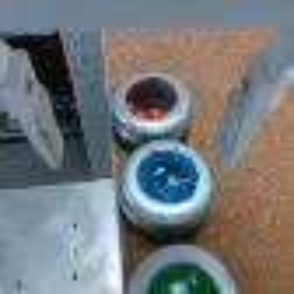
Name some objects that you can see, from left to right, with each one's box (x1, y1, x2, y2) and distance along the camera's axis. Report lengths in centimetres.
1. silver metal plate: [0, 178, 122, 294]; 71.5 cm
2. silver jar with red top: [112, 70, 192, 144]; 28.9 cm
3. silver jar with blue top: [119, 140, 214, 238]; 24.6 cm

